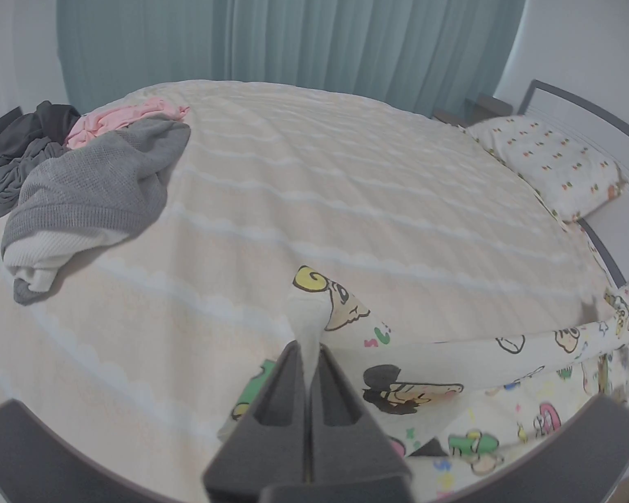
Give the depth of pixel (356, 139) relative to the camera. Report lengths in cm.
41.4 cm

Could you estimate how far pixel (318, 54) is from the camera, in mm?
899 mm

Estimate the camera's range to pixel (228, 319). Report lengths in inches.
5.4 in

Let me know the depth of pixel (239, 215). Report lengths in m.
0.204 m

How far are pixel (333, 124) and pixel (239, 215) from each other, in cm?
40.9 cm

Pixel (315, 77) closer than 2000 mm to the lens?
Yes

